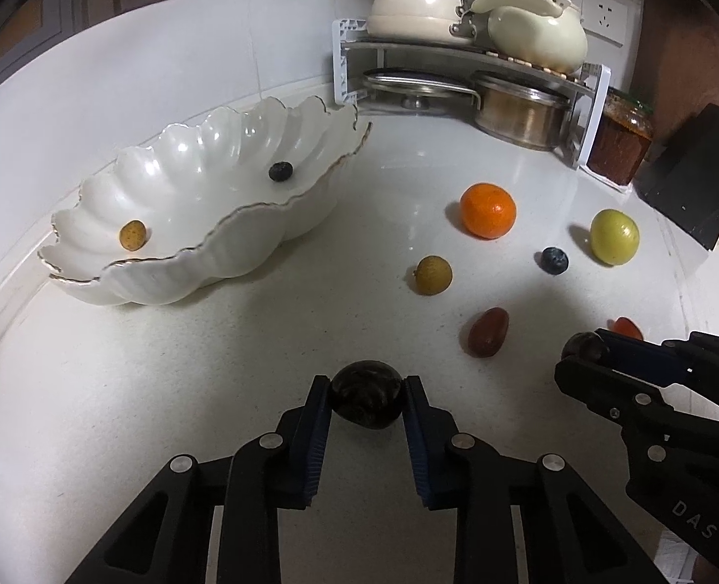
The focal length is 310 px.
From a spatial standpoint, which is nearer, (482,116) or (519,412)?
(519,412)

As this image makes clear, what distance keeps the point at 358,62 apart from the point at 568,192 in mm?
410

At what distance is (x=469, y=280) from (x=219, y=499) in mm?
177

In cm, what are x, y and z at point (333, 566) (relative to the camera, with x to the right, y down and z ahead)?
(-1.1, 11.0, 8.4)

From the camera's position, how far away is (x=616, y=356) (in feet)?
0.35

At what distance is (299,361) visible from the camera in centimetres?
15.1

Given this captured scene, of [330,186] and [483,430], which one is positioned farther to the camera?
[330,186]

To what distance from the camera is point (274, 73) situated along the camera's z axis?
0.37 m

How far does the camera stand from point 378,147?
1.092ft

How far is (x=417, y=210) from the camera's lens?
238mm

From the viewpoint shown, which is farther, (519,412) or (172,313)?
(172,313)

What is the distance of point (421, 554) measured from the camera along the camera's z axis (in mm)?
87

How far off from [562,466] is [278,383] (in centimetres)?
12.7

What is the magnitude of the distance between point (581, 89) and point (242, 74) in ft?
1.50

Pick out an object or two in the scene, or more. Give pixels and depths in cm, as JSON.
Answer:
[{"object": "scalloped white porcelain bowl", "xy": [250, 227], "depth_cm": 13.0}]

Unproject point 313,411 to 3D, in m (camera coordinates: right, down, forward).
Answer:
(-0.015, 0.039, 0.093)

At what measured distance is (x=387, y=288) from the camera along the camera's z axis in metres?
0.18

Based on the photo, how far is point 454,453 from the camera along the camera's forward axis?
6.9cm
